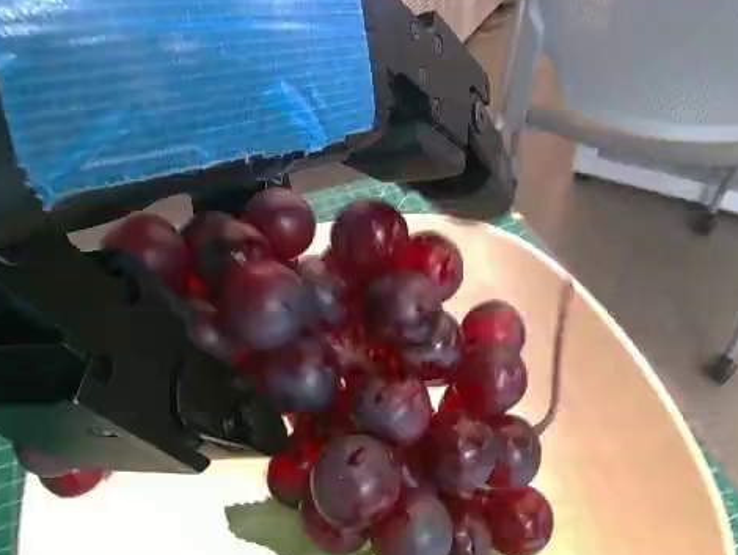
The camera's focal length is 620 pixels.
Operator: Which object has the greater depth, pixel (679, 345) or pixel (633, 230)?
A. pixel (633, 230)
B. pixel (679, 345)
Robot: A.
Operator: Between pixel (566, 491) and pixel (723, 268), how much farther out is the latter?
A. 1.7 m
B. 1.1 m
Robot: B.
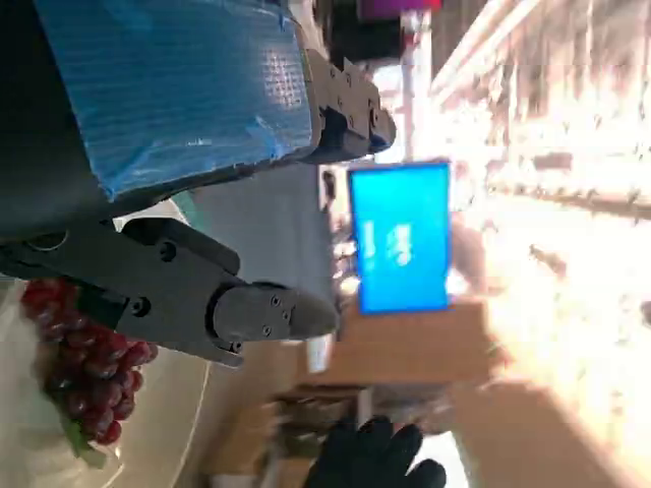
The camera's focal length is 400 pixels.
Operator: Which object has the greater depth, pixel (385, 313) or pixel (255, 225)?
A. pixel (255, 225)
B. pixel (385, 313)
Robot: B.
Operator: Between pixel (337, 389) and pixel (460, 145), how much farther out is the latter?
A. 0.6 m
B. 1.0 m
Robot: B.
